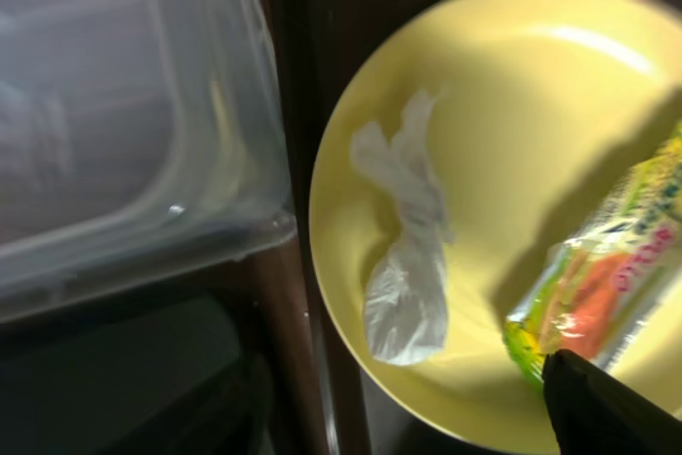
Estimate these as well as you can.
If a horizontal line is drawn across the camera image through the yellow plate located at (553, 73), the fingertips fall below it.
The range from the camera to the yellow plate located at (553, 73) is 6.9 in.
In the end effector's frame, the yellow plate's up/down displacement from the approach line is 2.1 in up.
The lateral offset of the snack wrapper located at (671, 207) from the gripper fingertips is 4.3 in right.
